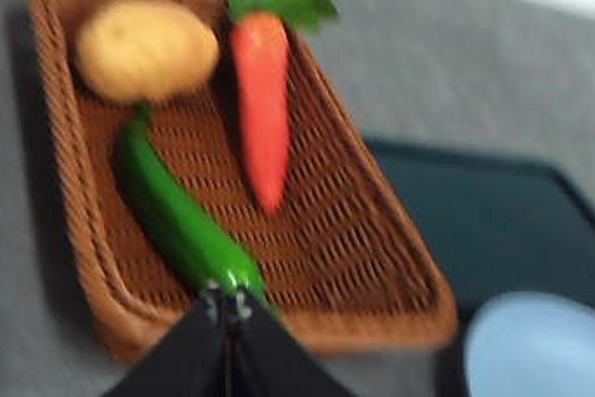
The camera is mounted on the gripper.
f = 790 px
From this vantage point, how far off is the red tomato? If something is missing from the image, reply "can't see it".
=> can't see it
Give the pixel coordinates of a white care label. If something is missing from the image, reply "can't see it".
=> can't see it
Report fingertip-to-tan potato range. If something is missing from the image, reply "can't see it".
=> It's 33.9 cm.
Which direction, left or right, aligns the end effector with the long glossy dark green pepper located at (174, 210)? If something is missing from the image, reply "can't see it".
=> Going by the photo, left.
